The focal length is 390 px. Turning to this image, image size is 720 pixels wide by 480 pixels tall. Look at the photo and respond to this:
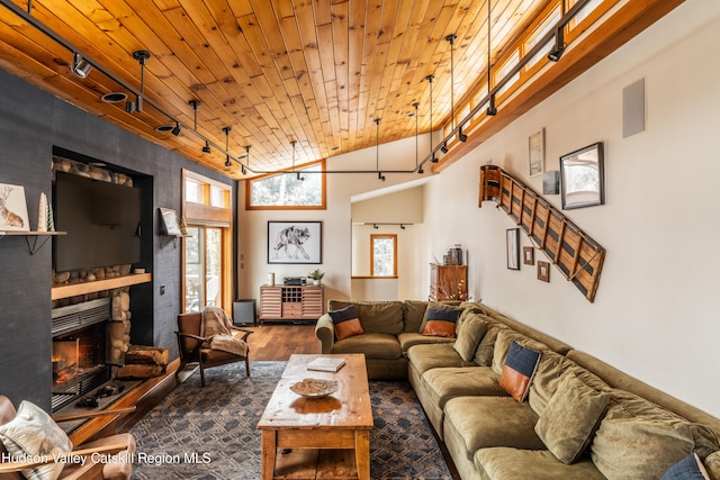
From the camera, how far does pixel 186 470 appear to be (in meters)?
2.83

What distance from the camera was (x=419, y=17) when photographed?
3178mm

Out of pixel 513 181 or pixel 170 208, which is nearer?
pixel 513 181

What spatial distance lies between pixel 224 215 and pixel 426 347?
4.80m

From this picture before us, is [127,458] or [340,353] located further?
[340,353]

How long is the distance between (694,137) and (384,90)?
3278 mm

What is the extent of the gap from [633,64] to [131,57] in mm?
3428

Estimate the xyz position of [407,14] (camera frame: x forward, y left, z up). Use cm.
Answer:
(308, -38, 179)

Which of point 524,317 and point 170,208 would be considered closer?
point 524,317

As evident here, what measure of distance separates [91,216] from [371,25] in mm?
3184

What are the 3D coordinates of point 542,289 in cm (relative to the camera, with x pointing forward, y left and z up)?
(377, -177, -48)

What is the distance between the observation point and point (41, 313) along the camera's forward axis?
3.04 m

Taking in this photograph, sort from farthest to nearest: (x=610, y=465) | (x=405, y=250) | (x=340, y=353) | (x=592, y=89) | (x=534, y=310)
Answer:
(x=405, y=250) > (x=340, y=353) > (x=534, y=310) > (x=592, y=89) > (x=610, y=465)

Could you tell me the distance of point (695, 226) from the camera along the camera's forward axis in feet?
6.86

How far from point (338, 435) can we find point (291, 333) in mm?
4779

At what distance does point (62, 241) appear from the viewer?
341cm

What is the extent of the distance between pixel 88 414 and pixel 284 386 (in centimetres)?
135

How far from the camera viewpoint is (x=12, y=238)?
110 inches

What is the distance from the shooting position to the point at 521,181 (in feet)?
14.0

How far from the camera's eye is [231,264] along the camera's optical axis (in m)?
7.76

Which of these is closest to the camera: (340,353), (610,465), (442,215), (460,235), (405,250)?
(610,465)

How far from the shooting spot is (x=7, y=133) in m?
2.71

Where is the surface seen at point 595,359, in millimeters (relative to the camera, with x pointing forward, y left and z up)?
(2863, -1736, -879)
